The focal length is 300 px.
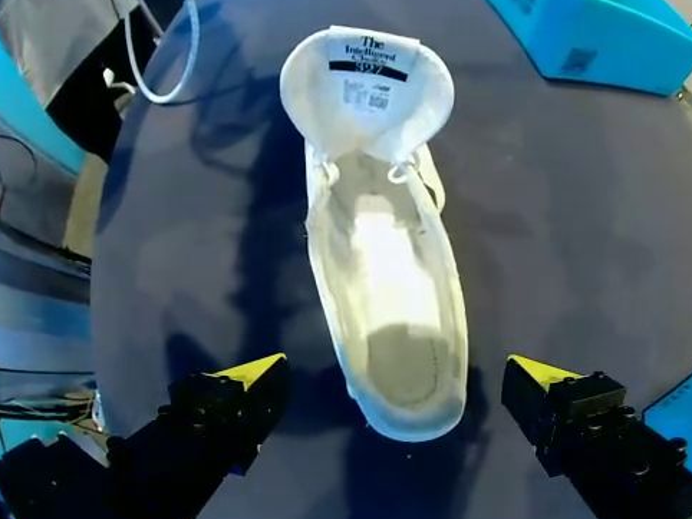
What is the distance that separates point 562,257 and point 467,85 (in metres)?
0.213

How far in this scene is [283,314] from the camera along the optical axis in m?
0.256

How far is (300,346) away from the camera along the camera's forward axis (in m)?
0.247

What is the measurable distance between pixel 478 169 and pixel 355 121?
6.32 inches

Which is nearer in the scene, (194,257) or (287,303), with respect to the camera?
(287,303)

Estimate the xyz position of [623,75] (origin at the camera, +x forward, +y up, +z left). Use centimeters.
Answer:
(21.7, 25.5, -36.1)

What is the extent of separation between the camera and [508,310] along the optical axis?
0.727 ft

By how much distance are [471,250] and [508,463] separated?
0.197m

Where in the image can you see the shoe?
(386, 258)

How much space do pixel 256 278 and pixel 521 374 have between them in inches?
9.09

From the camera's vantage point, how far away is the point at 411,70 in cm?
11.0

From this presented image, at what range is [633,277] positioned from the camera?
19.9cm

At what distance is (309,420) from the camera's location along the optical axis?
232mm

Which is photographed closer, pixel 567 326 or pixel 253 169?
pixel 567 326

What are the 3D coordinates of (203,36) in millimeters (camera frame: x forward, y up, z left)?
(404, 402, 290)

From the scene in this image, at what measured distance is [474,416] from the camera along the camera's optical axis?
0.208 metres

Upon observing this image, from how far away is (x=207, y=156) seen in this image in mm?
314

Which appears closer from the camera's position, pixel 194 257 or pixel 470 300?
pixel 470 300
